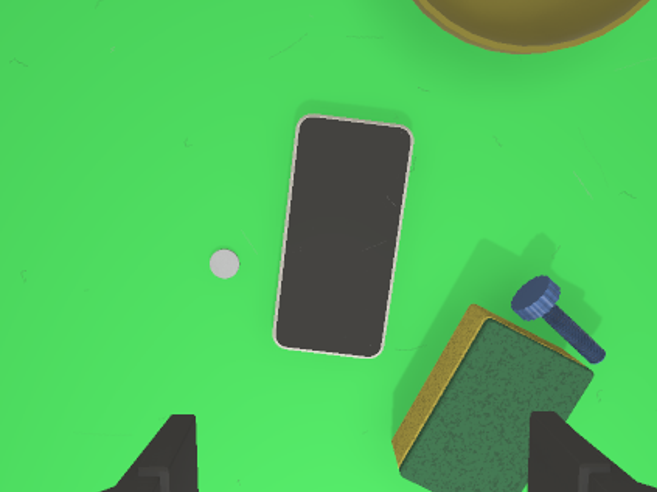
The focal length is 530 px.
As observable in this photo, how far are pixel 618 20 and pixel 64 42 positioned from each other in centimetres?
30.2

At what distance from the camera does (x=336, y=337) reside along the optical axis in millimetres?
329

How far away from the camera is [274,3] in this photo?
30.6 cm

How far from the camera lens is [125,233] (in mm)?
325

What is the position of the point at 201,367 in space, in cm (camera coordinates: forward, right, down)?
(33.9, -8.3, 7.8)

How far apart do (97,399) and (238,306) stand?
113mm

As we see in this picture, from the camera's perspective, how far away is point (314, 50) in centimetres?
31.1

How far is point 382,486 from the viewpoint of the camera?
0.354 m

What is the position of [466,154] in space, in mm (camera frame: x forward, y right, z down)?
(322, 84, -56)

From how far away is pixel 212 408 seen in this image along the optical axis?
343 millimetres

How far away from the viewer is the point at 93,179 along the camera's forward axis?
0.319 m

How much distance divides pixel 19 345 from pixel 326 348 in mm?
198

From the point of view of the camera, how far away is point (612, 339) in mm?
341

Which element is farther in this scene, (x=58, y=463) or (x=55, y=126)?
(x=58, y=463)

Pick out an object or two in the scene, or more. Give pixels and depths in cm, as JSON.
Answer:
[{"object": "bolt", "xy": [542, 303], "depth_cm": 30.7}, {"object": "coin", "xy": [224, 263], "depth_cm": 32.7}, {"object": "phone", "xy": [342, 235], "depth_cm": 31.9}, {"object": "sponge", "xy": [485, 412], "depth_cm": 30.6}]

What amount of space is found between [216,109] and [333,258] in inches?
4.49
